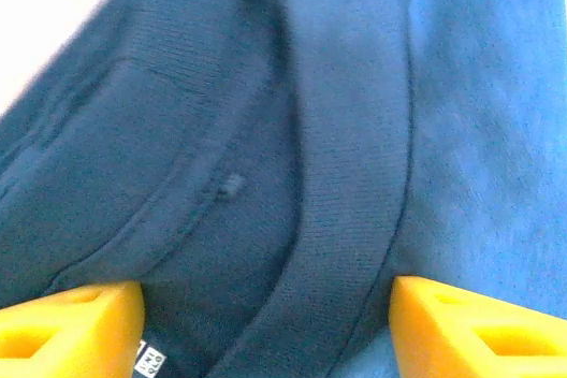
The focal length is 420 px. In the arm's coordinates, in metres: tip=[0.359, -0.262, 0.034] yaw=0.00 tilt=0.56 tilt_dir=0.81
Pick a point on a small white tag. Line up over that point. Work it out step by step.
Small white tag: at (148, 362)
Going straight down, the gripper lands at: (264, 300)
Gap right in the image: about -0.025 m
Gap up in the image: about -0.012 m
Image right, in the arm's axes = (cos(yaw), sin(yaw)) = (cos(0.00), sin(0.00)) = (1.000, 0.000)
Image up, in the arm's axes = (-sin(yaw), cos(yaw)) = (0.000, 1.000)
Move = gap right * image right + gap up * image up = -0.025 * (1.000, 0.000) + (-0.012) * (0.000, 1.000) = (-0.025, -0.012) m
Goal = tip + move = (0.359, -0.262) + (-0.025, -0.012) = (0.334, -0.274) m
Distance to move = sqrt((-0.025)^2 + (-0.012)^2) = 0.028 m
Lined up already (within 0.02 m)? 0.028 >= 0.02, so no
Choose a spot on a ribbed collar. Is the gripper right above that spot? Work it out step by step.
Ribbed collar: at (350, 153)
Going straight down, the gripper lands at: (264, 300)
Gap right in the image: about 0.013 m
Gap up in the image: about 0.033 m
Image right, in the arm's axes = (cos(yaw), sin(yaw)) = (cos(0.00), sin(0.00)) = (1.000, 0.000)
Image up, in the arm's axes = (-sin(yaw), cos(yaw)) = (0.000, 1.000)
Move = gap right * image right + gap up * image up = 0.013 * (1.000, 0.000) + 0.033 * (0.000, 1.000) = (0.013, 0.033) m
Goal = tip + move = (0.359, -0.262) + (0.013, 0.033) = (0.372, -0.229) m
Distance to move = sqrt(0.013^2 + 0.033^2) = 0.035 m
Lined up (within 0.02 m)? 0.035 >= 0.02, so no
